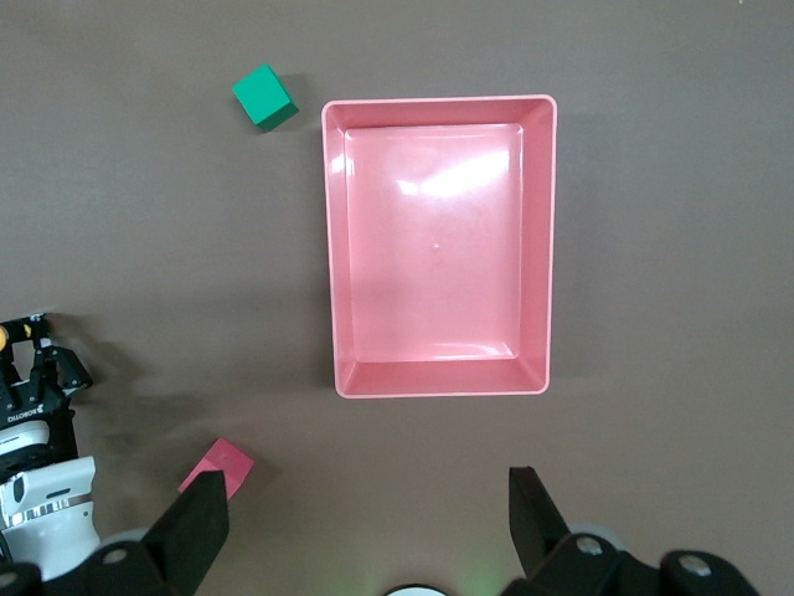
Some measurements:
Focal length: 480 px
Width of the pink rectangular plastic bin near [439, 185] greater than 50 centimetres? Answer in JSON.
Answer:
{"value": false}
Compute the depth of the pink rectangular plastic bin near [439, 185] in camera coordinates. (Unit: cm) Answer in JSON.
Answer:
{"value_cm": 59.4}
